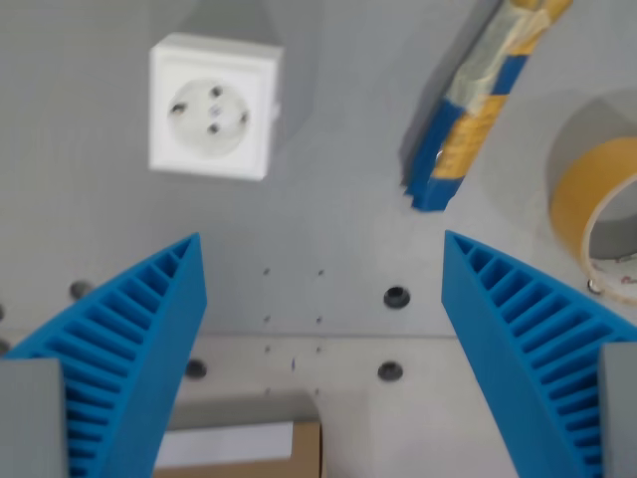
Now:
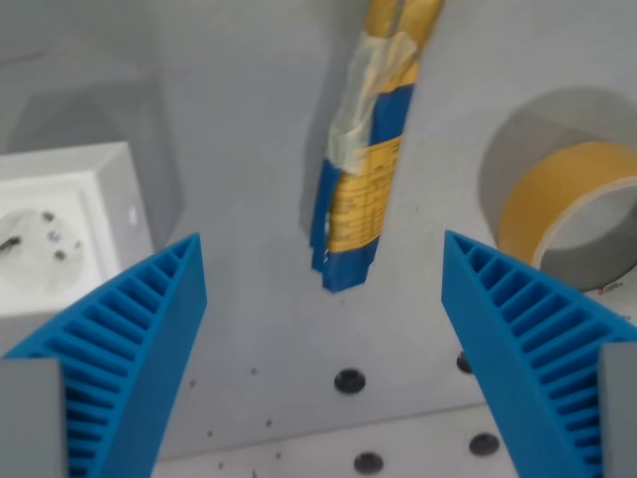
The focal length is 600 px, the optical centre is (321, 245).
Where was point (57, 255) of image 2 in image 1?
[211, 127]
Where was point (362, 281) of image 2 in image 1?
[442, 209]
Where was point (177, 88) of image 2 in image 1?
[337, 13]
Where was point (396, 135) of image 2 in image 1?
[505, 94]
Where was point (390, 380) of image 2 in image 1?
[429, 303]
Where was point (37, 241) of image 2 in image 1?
[199, 111]
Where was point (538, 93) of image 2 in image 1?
[616, 88]
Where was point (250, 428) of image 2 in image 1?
[302, 321]
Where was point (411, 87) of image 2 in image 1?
[526, 57]
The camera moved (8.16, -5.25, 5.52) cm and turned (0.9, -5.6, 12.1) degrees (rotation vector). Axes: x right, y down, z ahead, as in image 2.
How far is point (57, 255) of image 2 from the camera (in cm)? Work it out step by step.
Match in image 1: (211, 127)
Lens distortion: small
Corrected for the turn = (211, 127) rotated by (-0.9, 5.6, -12.1) degrees = (250, 157)
Disparity in x = 250 - 57 = 193 px
Pixels from centre = 250 - 321 = -71 px
Depth = (focal length * move right - pixels from centre * move ahead) / disparity = (600 * 8.16 - (-71) * 5.52) / 193 = (4896 - (-391.92)) / 193 = 5287.92 / 193 = 27.4 cm
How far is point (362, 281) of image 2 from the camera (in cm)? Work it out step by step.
Match in image 1: (442, 209)
Lens distortion: small
Corrected for the turn = (442, 209) rotated by (-0.9, 5.6, -12.1) degrees = (494, 186)
Disparity in x = 494 - 362 = 132 px
Pixels from centre = 494 - 321 = 173 px
Depth = (focal length * move right - pixels from centre * move ahead) / disparity = (600 * 8.16 - 173 * 5.52) / 132 = (4896 - 954.96) / 132 = 3941.04 / 132 = 29.9 cm
